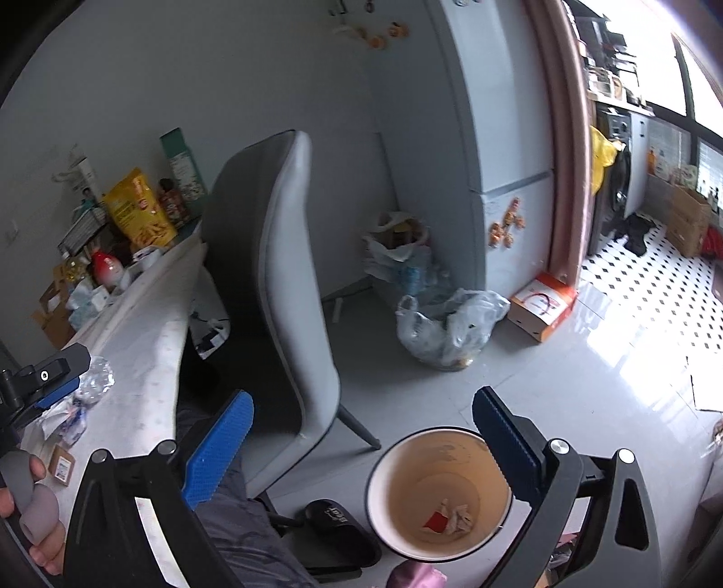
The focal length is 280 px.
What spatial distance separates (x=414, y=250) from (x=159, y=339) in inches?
34.03

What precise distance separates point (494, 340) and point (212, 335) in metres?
1.195

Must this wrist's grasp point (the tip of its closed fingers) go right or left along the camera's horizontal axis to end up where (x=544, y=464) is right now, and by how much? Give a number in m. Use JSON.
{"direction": "right", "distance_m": 0.052}

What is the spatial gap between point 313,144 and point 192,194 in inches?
19.28

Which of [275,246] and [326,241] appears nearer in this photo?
[275,246]

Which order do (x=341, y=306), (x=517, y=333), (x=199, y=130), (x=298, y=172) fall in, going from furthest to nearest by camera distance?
(x=341, y=306) → (x=517, y=333) → (x=199, y=130) → (x=298, y=172)

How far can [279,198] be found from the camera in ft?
0.977

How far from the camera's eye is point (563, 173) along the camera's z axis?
0.721m

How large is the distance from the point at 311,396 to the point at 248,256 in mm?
320

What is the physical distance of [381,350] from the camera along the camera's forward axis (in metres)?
1.117

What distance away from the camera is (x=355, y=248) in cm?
125.7

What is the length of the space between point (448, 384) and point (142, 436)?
91.3cm

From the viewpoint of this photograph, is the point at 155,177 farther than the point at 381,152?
No

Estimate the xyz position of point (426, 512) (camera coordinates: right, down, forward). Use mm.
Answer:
(143, 445, 481)

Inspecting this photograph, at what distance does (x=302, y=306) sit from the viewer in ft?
1.214

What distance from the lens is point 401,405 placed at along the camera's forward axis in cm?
91.8

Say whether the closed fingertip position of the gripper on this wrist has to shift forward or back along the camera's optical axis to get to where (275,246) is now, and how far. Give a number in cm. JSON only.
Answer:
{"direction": "forward", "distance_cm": 17.3}

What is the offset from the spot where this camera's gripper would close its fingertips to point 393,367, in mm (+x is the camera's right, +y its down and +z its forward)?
(119, 179, 913)

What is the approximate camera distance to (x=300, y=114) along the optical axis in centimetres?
83.3

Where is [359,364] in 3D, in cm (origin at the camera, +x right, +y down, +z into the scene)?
(-0.9, 21.5, 108.9)

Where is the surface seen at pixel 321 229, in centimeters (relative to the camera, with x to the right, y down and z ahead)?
(-17.3, -34.2, 114.0)

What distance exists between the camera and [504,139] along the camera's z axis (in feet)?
1.987

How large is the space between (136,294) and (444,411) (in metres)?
0.926

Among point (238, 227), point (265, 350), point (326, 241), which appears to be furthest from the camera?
point (326, 241)

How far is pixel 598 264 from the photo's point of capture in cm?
108.4

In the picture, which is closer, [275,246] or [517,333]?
[275,246]

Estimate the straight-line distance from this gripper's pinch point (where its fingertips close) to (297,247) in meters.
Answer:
0.255
